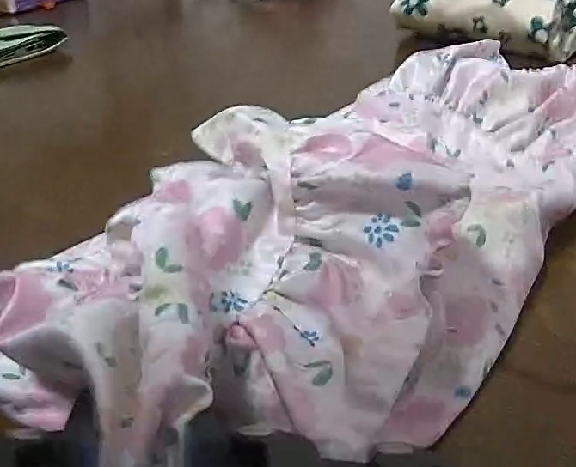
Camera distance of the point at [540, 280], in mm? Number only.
231
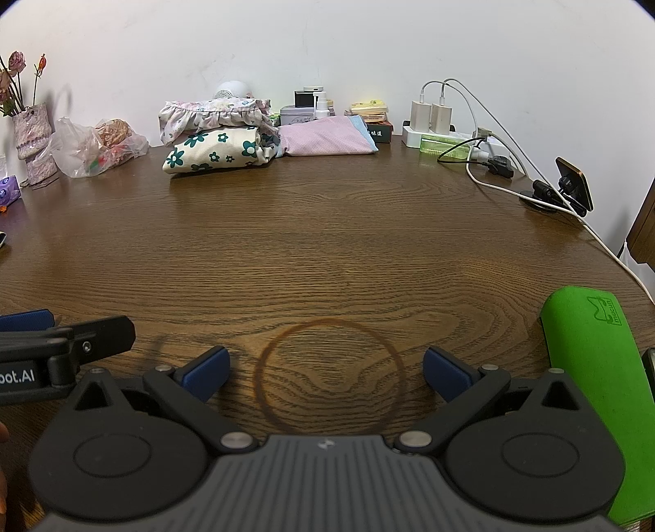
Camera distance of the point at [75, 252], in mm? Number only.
247
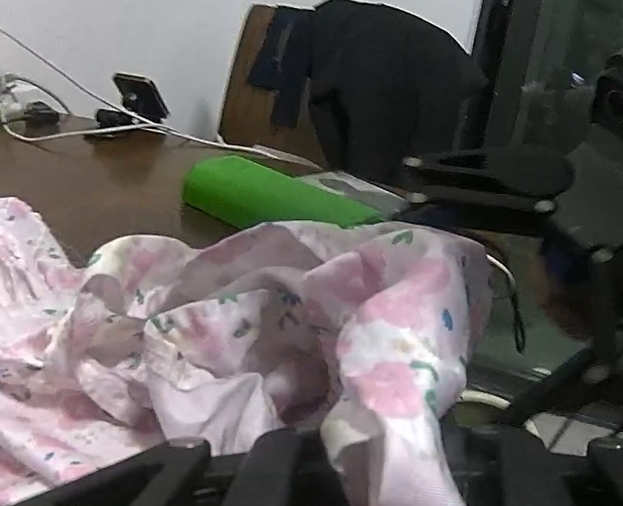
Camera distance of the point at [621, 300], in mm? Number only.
211
